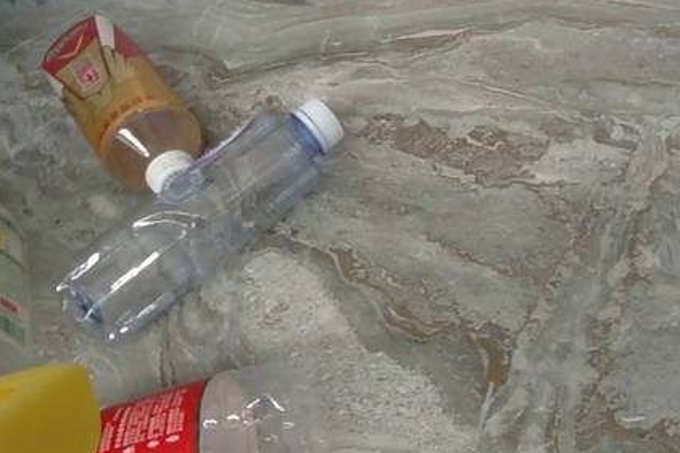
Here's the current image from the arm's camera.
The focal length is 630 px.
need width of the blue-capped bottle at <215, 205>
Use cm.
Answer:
~5.8 centimetres
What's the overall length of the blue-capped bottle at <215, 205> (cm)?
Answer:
~17.9 centimetres
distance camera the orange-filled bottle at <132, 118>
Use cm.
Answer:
~39.1 centimetres
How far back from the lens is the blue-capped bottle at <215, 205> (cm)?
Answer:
~35.6 centimetres
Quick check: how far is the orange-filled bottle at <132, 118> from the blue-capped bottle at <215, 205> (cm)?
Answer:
~8.7 centimetres
